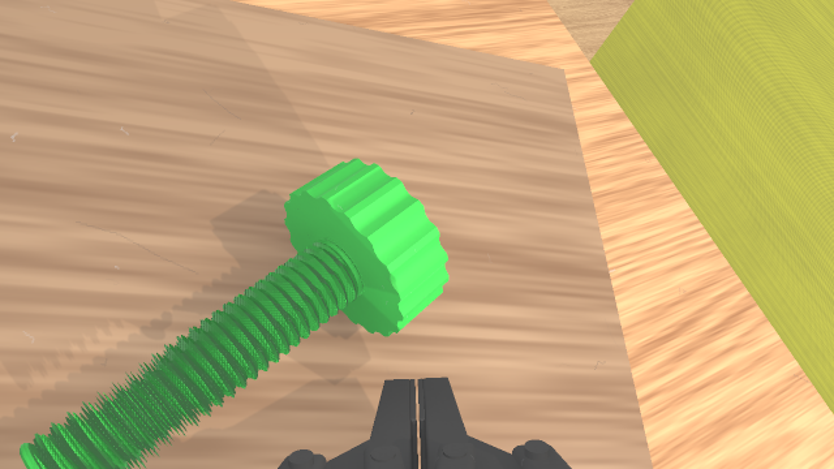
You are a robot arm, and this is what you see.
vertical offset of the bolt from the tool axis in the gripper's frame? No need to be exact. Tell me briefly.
Target offset 0.04m up.

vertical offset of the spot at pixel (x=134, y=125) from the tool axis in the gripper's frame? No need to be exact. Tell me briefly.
Target offset 0.07m up.

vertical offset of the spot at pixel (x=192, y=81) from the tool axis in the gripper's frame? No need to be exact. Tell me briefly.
Target offset 0.09m up.

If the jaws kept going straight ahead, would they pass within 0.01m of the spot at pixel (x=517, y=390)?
no

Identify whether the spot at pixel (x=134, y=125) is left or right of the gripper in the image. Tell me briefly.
Left, as far as I can tell.

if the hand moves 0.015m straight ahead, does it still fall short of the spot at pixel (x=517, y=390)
yes

